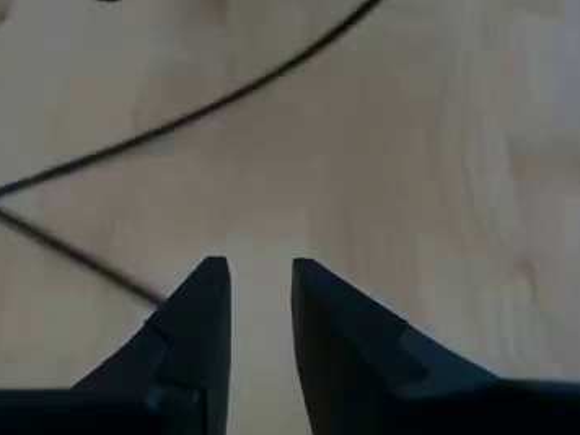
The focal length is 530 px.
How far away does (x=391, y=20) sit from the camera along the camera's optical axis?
282 mm

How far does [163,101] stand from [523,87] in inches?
6.79

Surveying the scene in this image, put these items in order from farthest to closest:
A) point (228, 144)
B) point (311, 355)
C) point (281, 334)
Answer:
1. point (228, 144)
2. point (281, 334)
3. point (311, 355)

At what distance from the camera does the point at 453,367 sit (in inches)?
2.63

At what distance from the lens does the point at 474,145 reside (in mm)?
252

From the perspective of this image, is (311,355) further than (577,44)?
No

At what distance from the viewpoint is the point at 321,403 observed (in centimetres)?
8.5

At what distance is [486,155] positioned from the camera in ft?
0.821

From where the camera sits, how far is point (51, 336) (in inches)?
8.36

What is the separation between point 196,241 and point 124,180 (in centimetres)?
4.8

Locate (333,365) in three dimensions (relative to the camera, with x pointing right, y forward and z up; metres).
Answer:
(0.006, 0.079, -0.021)

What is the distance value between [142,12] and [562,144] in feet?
0.723

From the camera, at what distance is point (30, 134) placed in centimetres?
25.2

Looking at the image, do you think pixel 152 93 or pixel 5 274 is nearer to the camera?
pixel 5 274

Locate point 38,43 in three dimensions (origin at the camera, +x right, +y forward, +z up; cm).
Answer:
(-14.2, 27.6, 9.9)

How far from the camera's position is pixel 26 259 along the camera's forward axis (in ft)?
0.740

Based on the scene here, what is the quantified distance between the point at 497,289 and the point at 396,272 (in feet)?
0.126

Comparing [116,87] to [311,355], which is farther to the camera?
[116,87]

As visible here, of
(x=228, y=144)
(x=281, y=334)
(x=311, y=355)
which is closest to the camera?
(x=311, y=355)

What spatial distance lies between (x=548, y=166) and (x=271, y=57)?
137 millimetres

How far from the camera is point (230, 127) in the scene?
0.255m

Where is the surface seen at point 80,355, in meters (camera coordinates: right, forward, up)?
(-0.086, 0.210, -0.057)

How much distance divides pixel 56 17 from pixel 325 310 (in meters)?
0.278
